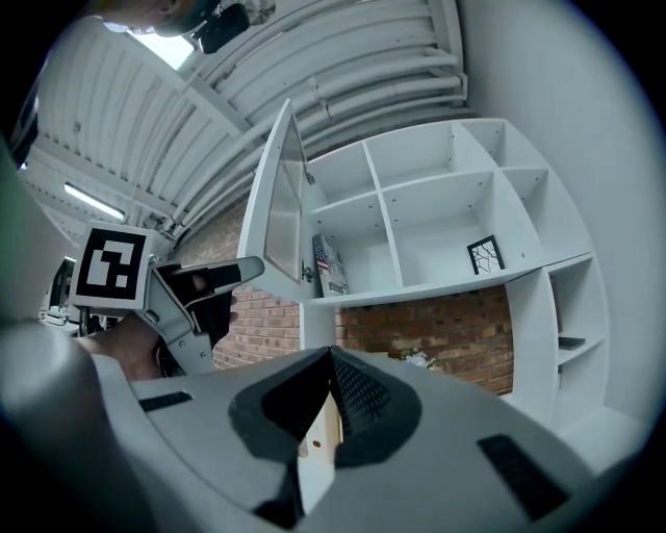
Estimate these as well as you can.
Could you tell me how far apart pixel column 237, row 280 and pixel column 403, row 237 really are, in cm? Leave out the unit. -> 63.0
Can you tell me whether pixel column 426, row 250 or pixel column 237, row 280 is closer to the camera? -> pixel column 237, row 280
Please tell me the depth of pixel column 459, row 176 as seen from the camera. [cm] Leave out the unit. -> 37.2
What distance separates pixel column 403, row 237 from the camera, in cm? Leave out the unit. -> 62.4
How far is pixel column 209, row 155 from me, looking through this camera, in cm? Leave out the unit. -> 124.2
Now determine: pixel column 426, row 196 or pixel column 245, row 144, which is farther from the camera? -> pixel column 245, row 144
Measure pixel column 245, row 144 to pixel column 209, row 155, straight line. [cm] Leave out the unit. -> 75.4
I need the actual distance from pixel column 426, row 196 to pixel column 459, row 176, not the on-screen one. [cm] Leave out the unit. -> 12.7
